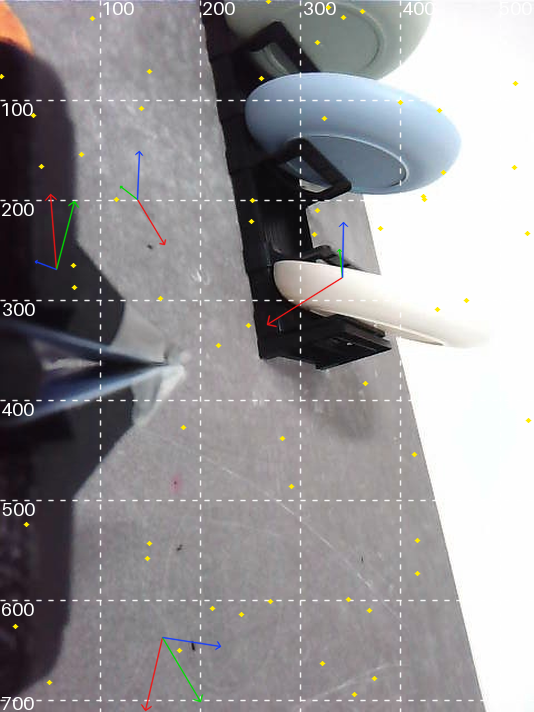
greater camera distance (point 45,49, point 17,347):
point 45,49
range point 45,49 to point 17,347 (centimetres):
30.0
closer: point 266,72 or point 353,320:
point 353,320
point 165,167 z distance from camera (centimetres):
38.2
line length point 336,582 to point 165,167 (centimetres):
36.5
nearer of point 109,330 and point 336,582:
point 109,330
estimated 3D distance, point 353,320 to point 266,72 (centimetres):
30.9
